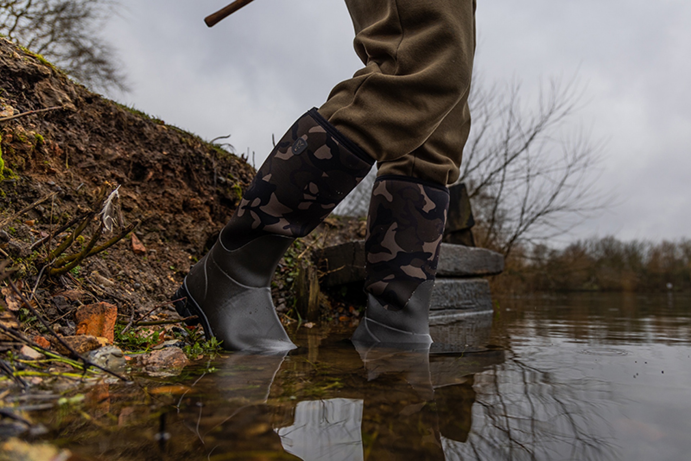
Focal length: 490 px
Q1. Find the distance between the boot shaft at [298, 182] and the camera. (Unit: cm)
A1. 75.3 cm

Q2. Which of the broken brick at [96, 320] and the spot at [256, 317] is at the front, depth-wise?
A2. the broken brick at [96, 320]

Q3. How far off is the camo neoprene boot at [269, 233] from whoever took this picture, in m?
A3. 0.793 m

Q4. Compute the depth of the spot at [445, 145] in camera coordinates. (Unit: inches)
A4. 39.7 in

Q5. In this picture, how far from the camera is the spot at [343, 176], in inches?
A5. 29.7 in

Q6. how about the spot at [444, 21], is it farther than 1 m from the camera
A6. nope

